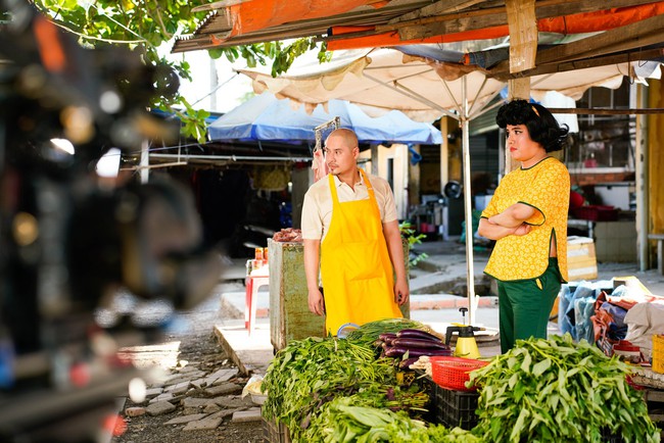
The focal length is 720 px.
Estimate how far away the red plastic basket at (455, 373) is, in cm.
352.3
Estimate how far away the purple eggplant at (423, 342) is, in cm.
399.0
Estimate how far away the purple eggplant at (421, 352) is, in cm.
395.3
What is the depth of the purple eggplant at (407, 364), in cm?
390.5
